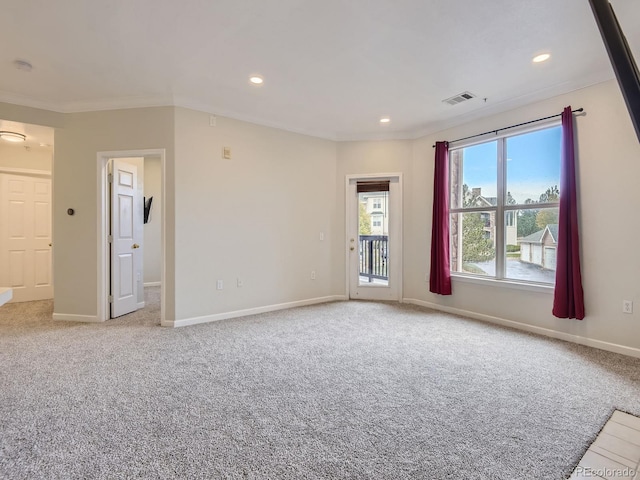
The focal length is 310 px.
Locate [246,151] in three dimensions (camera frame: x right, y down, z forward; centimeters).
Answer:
(-99, -119, 419)

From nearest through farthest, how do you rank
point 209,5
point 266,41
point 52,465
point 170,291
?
point 52,465, point 209,5, point 266,41, point 170,291

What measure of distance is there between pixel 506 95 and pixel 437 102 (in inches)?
28.9

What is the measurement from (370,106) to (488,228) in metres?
2.18

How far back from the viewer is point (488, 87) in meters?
3.36

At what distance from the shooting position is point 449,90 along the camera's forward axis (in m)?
3.44

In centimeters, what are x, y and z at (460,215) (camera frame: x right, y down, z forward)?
(199, -35, 440)

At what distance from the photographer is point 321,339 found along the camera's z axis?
3258 millimetres

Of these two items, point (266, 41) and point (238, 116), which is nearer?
point (266, 41)

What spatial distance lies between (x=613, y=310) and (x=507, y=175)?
1769 mm

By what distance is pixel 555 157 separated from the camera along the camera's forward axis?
3410 millimetres

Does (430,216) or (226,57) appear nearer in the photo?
(226,57)

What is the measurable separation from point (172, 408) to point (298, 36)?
2826 millimetres

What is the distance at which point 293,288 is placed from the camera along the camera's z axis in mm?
4660

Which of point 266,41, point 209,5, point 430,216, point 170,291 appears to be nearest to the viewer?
point 209,5

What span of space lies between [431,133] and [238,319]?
3.80m

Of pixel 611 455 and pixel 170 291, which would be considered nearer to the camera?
pixel 611 455

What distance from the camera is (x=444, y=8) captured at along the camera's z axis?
2.17m

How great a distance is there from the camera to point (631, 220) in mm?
2871

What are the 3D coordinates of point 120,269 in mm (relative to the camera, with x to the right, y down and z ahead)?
(-2651, 392, 4137)

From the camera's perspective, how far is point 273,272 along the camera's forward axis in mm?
4457

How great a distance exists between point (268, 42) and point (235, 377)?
8.81 feet

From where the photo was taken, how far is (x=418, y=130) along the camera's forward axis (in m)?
4.73
